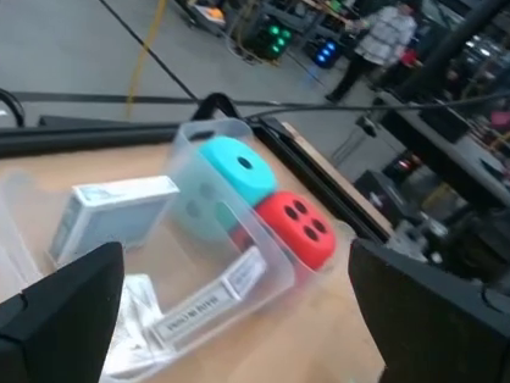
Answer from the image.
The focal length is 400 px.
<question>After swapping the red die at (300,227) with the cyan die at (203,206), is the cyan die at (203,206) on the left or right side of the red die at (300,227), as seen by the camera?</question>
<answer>right</answer>
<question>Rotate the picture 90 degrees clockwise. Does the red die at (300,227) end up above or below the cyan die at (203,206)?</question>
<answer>below</answer>
